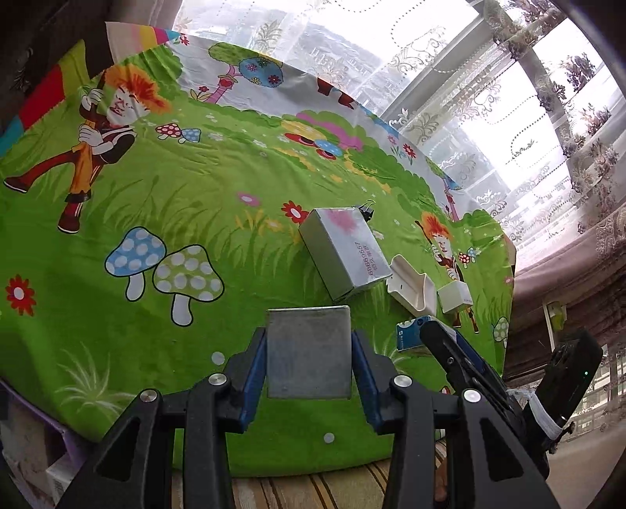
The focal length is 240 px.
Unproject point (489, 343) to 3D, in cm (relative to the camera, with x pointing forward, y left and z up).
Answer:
(36.3, -35.8, -14.5)

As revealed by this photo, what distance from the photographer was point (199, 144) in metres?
0.24

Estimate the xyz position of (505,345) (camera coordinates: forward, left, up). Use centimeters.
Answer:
(36.7, -42.0, -15.9)

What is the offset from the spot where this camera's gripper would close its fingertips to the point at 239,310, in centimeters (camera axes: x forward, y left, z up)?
(5.2, 5.4, 0.3)

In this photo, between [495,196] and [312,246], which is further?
[495,196]

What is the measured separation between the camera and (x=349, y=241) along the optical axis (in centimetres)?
23.1

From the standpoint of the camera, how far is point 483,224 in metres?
0.48

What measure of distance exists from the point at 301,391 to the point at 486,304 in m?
0.48

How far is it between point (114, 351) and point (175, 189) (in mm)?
157

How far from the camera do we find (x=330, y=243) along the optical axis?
221 mm

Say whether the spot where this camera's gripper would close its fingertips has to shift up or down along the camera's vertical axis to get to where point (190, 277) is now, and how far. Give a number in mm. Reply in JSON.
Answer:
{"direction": "up", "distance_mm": 30}

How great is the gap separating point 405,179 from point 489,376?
0.46m

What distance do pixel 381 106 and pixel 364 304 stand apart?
0.55m

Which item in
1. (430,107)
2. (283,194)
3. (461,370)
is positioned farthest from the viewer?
(430,107)

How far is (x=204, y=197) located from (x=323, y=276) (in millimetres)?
141

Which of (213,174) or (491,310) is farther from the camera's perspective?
(491,310)

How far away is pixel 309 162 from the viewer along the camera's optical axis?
331 mm

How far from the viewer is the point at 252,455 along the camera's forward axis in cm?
13.4

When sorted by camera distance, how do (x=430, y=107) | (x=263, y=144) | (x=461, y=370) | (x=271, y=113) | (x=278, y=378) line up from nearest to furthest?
1. (x=278, y=378)
2. (x=461, y=370)
3. (x=263, y=144)
4. (x=271, y=113)
5. (x=430, y=107)

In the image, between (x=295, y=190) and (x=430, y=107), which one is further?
(x=430, y=107)

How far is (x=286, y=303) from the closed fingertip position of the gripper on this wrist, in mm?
79

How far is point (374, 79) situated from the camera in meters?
0.44

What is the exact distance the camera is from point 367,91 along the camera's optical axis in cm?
46.5

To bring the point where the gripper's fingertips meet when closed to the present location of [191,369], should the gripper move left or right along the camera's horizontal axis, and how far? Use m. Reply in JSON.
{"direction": "left", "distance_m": 0.081}

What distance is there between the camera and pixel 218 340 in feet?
0.54

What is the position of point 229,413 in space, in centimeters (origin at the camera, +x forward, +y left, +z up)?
(6.4, 2.5, -4.5)

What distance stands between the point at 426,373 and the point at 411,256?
6.93 inches
